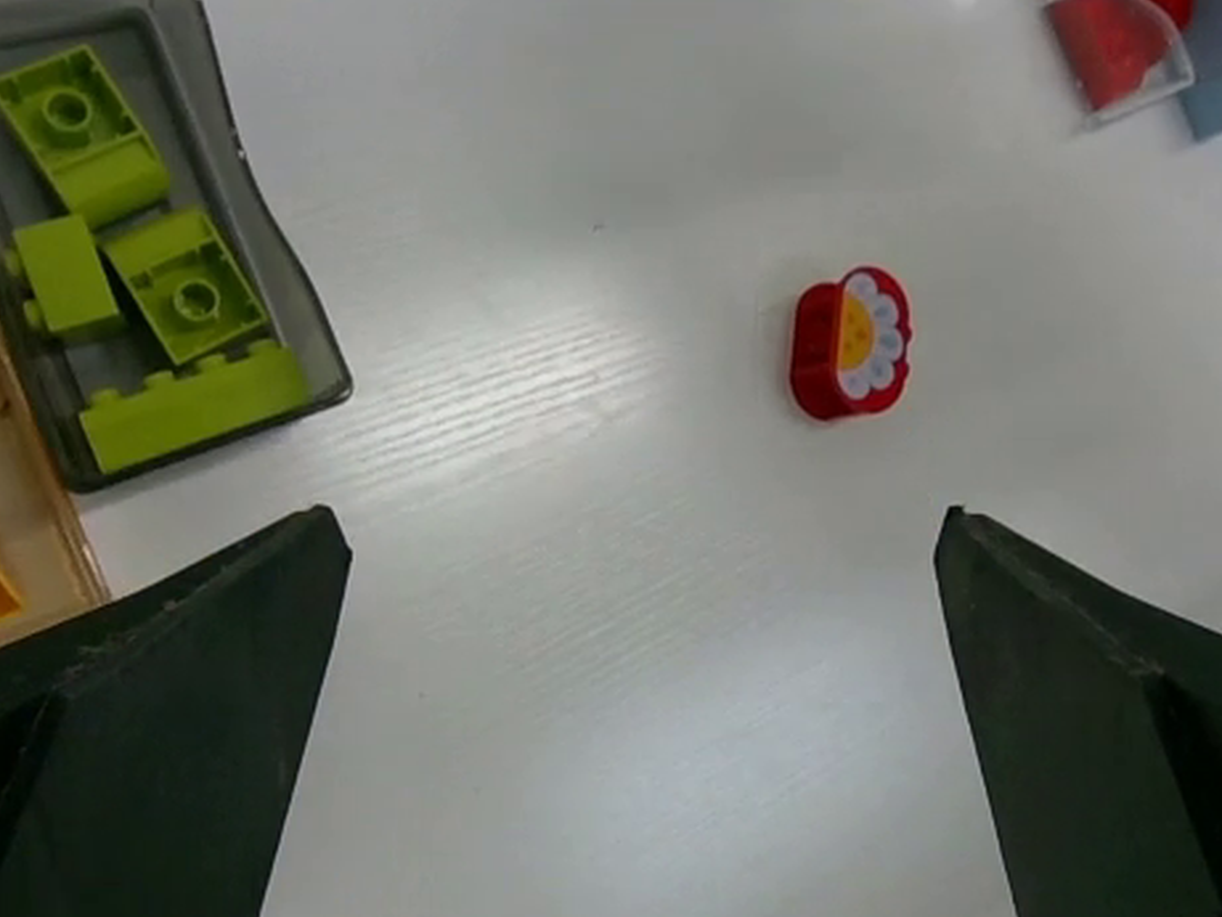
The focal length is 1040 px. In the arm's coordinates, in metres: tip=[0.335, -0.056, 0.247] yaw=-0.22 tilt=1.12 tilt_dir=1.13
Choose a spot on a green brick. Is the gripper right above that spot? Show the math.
Green brick: at (64, 107)
Spot straight below the gripper: (378, 587)
Error right in the image ≈ -0.108 m
Error up in the image ≈ 0.148 m
Image right, in the arm's axes = (cos(yaw), sin(yaw)) = (cos(-0.22), sin(-0.22)) = (0.976, -0.218)
Image up, in the arm's axes = (-sin(yaw), cos(yaw)) = (0.218, 0.976)
Move = error right · image right + error up · image up = -0.108 · (0.976, -0.218) + 0.148 · (0.218, 0.976) = (-0.073, 0.168) m
Goal = tip + move = (0.335, -0.056) + (-0.073, 0.168) = (0.262, 0.112) m
Length of the move = √((-0.073)² + 0.168²) = 0.183 m
Lined up (within 0.02 m)? 0.183 ≥ 0.02, so no
